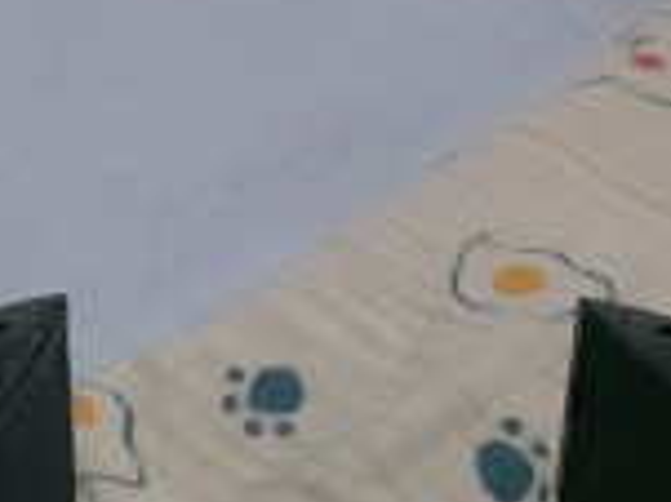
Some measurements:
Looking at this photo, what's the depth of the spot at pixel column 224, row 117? about 24.5 cm
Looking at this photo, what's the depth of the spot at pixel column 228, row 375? about 17.0 cm
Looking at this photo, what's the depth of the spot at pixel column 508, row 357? about 17.0 cm
